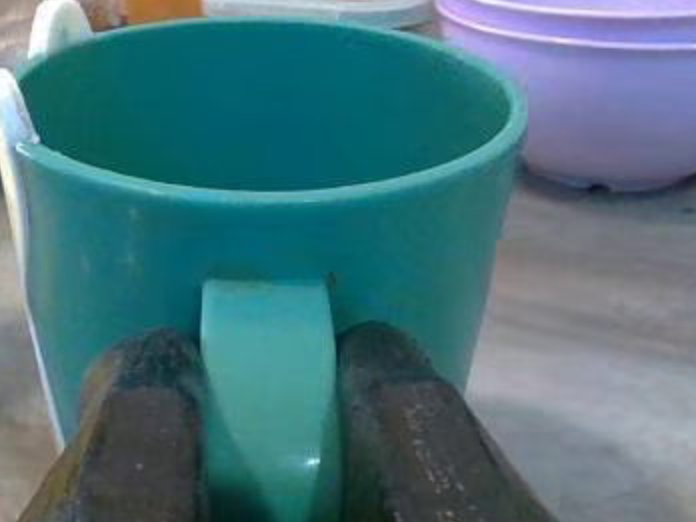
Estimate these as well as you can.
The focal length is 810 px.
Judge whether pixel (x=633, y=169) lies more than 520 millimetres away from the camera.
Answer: No.
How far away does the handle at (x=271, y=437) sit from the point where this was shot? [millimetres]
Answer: 74 millimetres.
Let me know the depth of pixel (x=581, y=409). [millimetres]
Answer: 195 millimetres.
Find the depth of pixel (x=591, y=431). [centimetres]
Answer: 18.8 centimetres.
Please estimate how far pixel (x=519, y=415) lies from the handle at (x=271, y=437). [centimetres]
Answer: 13.0 centimetres.
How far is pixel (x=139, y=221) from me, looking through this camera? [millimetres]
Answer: 90 millimetres.
